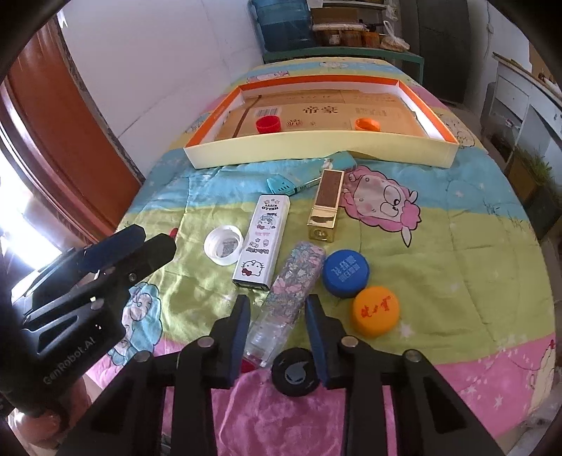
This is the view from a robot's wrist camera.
Input: Does the gold box seen at (322,217) measure wider than 3 cm? Return a boolean.
Output: False
Input: To get to the gold box seen at (322,217), does the orange cap seen at (375,309) need to travel up or down in the frame?
Output: up
Input: Going from the blue bottle cap seen at (346,268) to the gold box seen at (322,217), what are the camera-frame left/right, up/down and forward/back distances? In centimeters, please. Count right and up and forward as positive.
Output: (-1.1, 3.3, 1.9)
